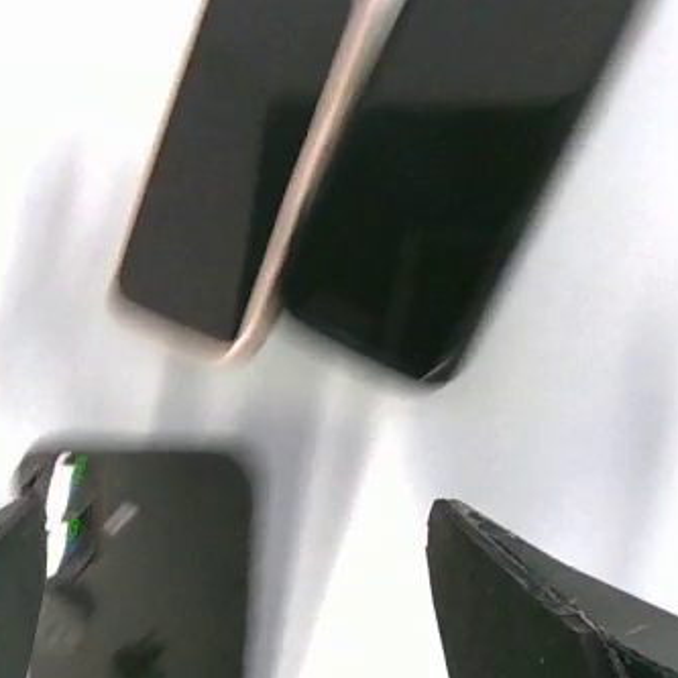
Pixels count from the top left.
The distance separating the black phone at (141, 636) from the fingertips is 0.106 meters.
